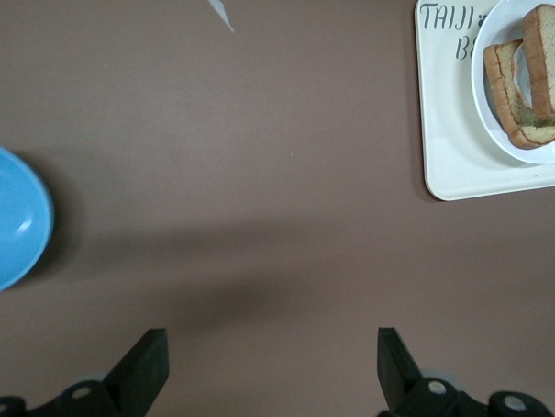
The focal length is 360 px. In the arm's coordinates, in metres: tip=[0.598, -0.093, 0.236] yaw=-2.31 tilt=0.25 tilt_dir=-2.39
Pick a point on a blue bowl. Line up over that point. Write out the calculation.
Blue bowl: at (25, 200)
Where the gripper would land: (234, 235)
Error right in the picture ~ -0.190 m
Error up in the picture ~ 0.050 m
Picture right, in the arm's axes = (cos(yaw), sin(yaw)) = (cos(-2.31), sin(-2.31)) = (-0.674, -0.739)
Picture up, in the arm's axes = (-sin(yaw), cos(yaw)) = (0.739, -0.674)
Move = error right * picture right + error up * picture up = -0.190 * (-0.674, -0.739) + 0.050 * (0.739, -0.674) = (0.165, 0.107) m
Target = tip + move = (0.598, -0.093) + (0.165, 0.107) = (0.763, 0.014) m
Length of the move = sqrt(0.165**2 + 0.107**2) = 0.197 m
Lined up to begin with (within 0.02 m)? 0.197 >= 0.02, so no
